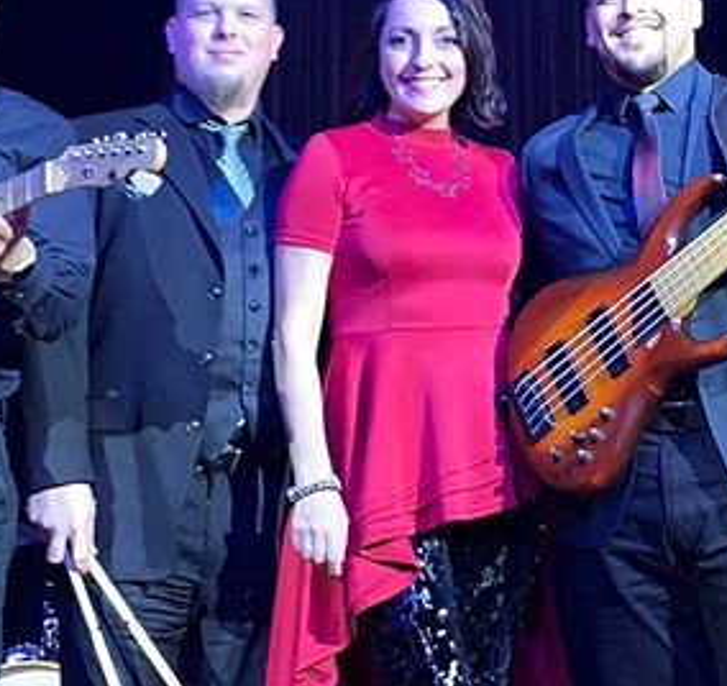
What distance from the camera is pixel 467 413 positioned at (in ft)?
8.72

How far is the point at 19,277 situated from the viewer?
2.50 metres

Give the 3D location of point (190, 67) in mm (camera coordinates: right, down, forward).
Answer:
(-287, -456, 2917)

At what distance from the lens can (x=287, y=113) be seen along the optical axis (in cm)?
786

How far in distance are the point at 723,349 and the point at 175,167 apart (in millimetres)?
941

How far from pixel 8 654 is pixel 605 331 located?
2.67m

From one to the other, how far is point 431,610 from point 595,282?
54cm

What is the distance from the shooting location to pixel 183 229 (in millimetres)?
2865

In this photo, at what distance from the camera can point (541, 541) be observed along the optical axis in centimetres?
279

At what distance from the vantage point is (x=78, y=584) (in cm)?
267

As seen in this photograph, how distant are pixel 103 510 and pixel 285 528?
283mm

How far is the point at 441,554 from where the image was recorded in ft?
8.53

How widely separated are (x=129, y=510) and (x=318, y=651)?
0.36 meters

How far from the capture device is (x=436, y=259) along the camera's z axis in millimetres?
2699

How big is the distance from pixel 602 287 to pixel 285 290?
473 mm

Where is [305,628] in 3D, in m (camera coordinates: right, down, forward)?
(-0.09, 0.42, 2.68)

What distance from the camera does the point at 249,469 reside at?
284cm

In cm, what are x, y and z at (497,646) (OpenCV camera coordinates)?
(20, 44, 264)
